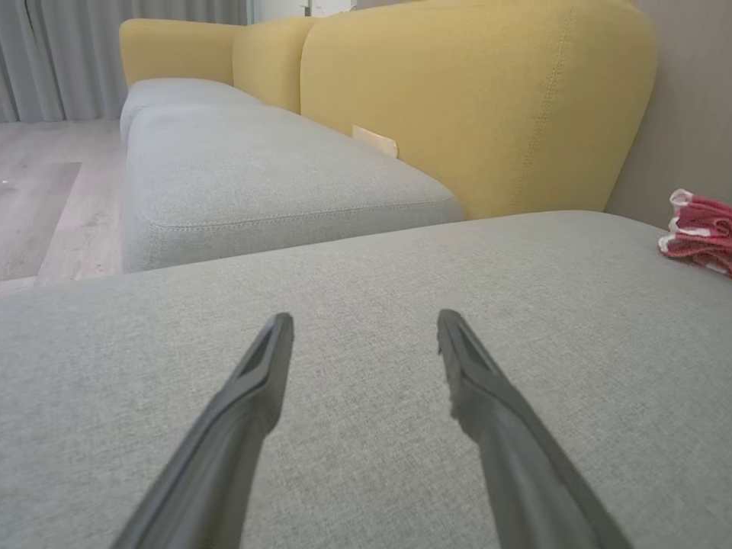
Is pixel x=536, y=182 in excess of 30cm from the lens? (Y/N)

Y

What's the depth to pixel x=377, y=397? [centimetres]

~18.6cm

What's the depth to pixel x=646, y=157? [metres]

~0.738m

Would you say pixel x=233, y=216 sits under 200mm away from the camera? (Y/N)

N

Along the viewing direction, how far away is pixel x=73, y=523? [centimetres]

~12.4cm

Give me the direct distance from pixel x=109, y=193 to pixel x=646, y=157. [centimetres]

~179.9cm

